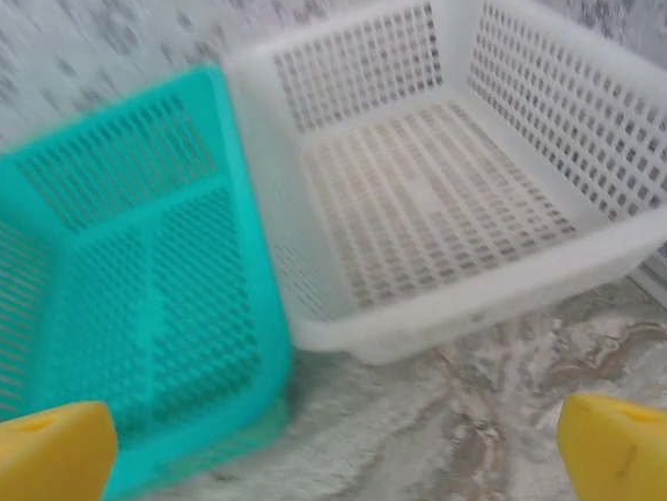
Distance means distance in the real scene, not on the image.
The spot at pixel (564, 223) from the spot at pixel (116, 363), distance? Reply in plain English.
=> Measured in 3D, the distance from the spot at pixel (564, 223) to the spot at pixel (116, 363) is 0.356 meters.
is the spot at pixel (486, 268) closer than 0.7 meters to the camera
Return a boolean.
=> true
Can you estimate how far the spot at pixel (486, 268) is from the spot at pixel (558, 288)? Reply in plain English.
=> The vector from the spot at pixel (558, 288) to the spot at pixel (486, 268) has a length of 0.067 meters.
Estimate how far from the lens the spot at pixel (558, 288) is. Reply in plain English.
=> From the lens, the spot at pixel (558, 288) is about 0.266 meters away.
Which has the larger distance to the camera, the spot at pixel (526, 93) or the spot at pixel (596, 159)? Reply in plain English.
=> Of the pair the spot at pixel (526, 93) and the spot at pixel (596, 159), the one farther out is the spot at pixel (526, 93).
What's the range from the camera to the spot at pixel (116, 363)? Reply in plain English.
=> By my estimate, the spot at pixel (116, 363) is 0.345 meters from the camera.
please estimate depth for the spot at pixel (13, 37)
Reply in plain English.
=> The distance between the lens and the spot at pixel (13, 37) is 0.379 meters.
What's the distance to the spot at pixel (564, 223) from the camera position? Reply in plain English.
=> The z-distance from the camera to the spot at pixel (564, 223) is 0.337 meters.
